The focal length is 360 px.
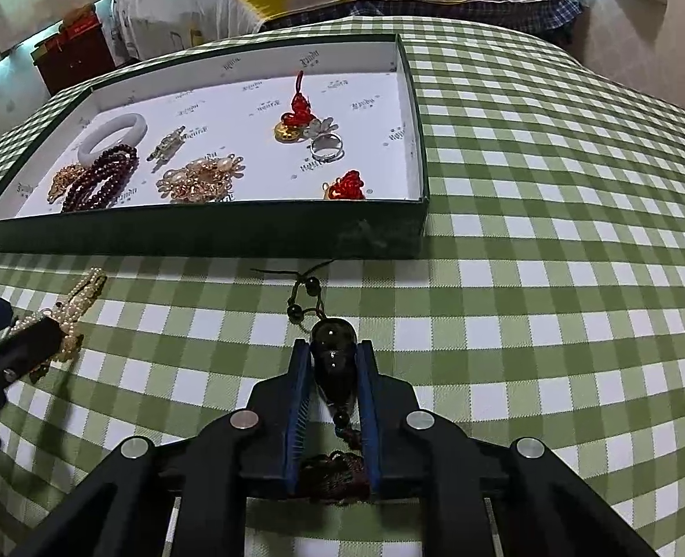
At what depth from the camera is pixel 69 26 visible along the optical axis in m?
1.192

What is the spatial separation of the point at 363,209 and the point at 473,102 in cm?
17.8

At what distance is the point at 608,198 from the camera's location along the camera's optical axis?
173 mm

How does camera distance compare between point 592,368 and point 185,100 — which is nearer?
point 592,368

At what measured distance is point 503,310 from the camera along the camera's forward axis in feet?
0.457

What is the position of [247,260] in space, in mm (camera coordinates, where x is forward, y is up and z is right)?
(163, 8, -44)

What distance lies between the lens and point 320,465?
0.340ft

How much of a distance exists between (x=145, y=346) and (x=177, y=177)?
0.352ft

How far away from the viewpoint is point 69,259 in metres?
0.175

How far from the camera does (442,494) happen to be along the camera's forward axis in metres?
0.054

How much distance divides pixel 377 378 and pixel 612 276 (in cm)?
13.9

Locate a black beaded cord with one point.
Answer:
(303, 290)

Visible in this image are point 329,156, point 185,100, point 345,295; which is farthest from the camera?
point 185,100

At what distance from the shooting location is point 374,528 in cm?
9.7

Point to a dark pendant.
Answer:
(333,364)

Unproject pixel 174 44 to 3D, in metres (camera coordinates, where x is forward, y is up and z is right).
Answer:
(0.729, 0.621, -0.447)

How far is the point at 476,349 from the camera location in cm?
13.1

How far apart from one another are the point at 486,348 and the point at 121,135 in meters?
0.317

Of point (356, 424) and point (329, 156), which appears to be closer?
point (356, 424)

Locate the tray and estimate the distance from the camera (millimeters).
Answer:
(217,238), 153 millimeters
